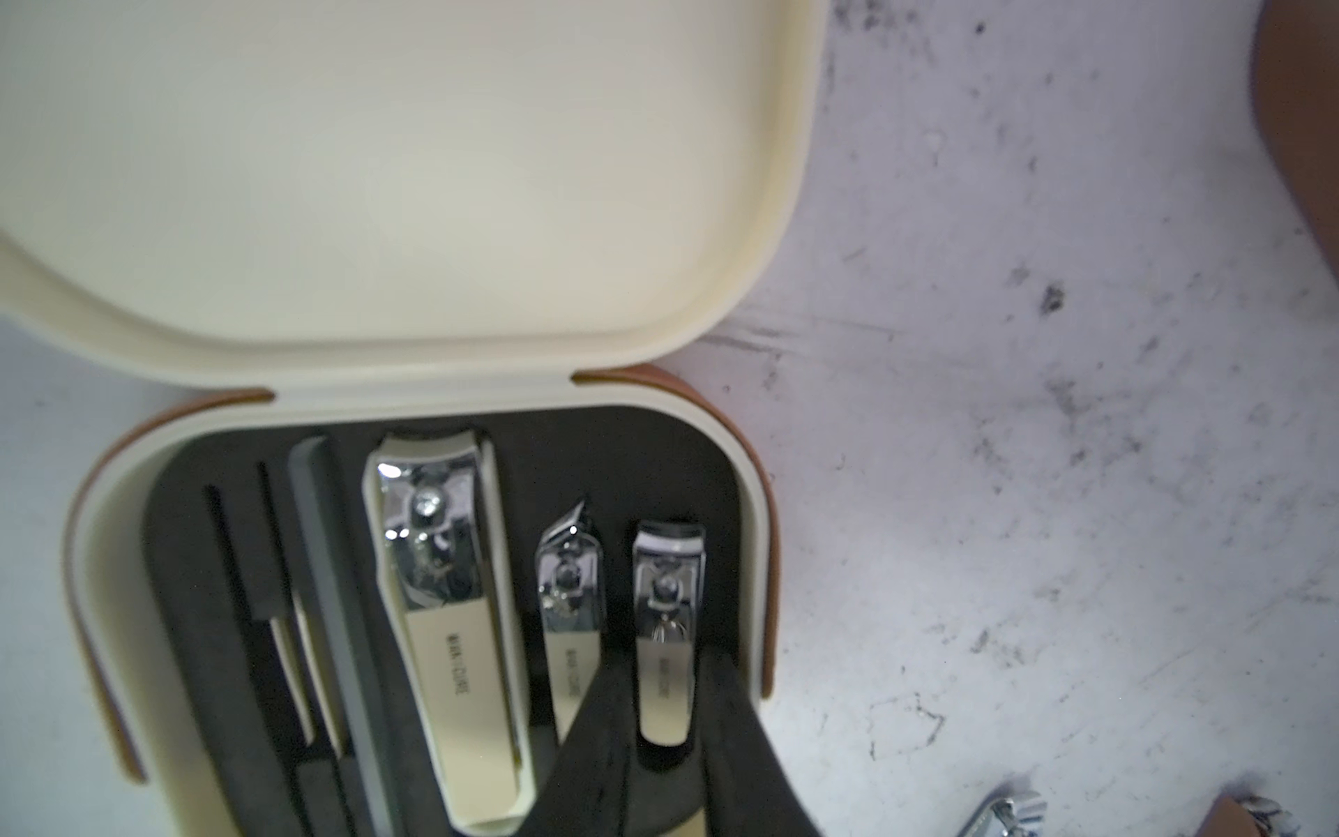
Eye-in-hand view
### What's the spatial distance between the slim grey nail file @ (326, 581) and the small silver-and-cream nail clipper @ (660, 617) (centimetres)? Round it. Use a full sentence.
Taking depth into account, the slim grey nail file and the small silver-and-cream nail clipper @ (660, 617) are 6 centimeters apart.

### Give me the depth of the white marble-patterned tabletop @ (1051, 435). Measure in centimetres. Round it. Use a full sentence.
The white marble-patterned tabletop appears at a camera distance of 11 centimeters.

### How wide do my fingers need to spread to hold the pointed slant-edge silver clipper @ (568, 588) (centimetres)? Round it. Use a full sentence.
Edge to edge, the pointed slant-edge silver clipper @ (568, 588) spans 1 centimeter.

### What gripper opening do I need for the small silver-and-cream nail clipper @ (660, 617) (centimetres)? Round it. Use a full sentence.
The breadth of the small silver-and-cream nail clipper @ (660, 617) is about 1 centimeter.

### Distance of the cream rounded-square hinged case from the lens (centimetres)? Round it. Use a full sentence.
The z-distance from the camera to the cream rounded-square hinged case is 6 centimeters.

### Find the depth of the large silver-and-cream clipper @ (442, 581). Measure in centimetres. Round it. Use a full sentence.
The range from the camera to the large silver-and-cream clipper @ (442, 581) is 8 centimeters.

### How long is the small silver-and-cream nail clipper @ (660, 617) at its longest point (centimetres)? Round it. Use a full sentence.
The longest side of the small silver-and-cream nail clipper @ (660, 617) is approximately 4 centimeters.

